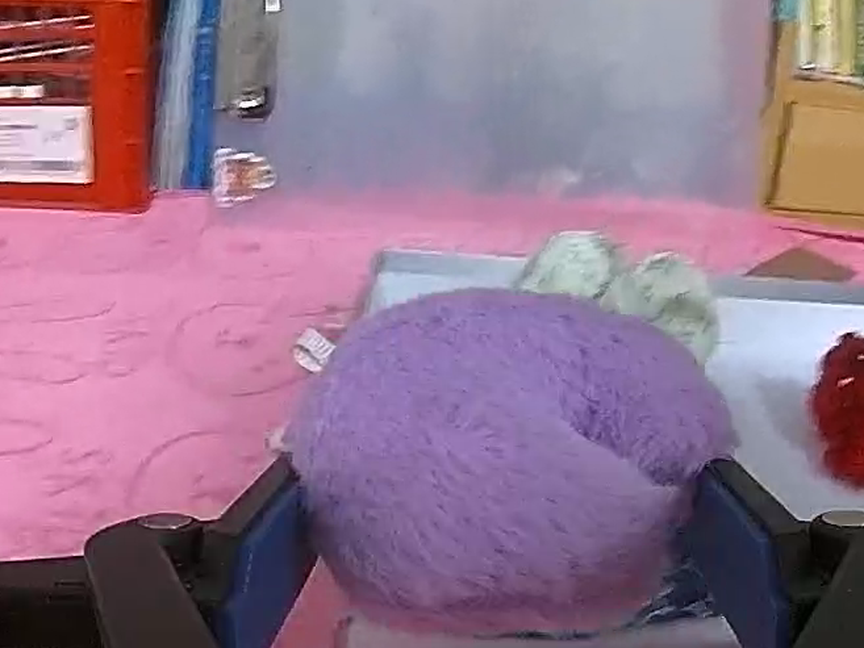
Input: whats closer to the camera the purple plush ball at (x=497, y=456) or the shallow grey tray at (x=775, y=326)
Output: the purple plush ball
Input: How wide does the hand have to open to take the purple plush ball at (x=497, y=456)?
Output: 5.9 centimeters
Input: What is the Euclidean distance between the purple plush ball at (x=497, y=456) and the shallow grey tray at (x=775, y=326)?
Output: 31.0 centimeters
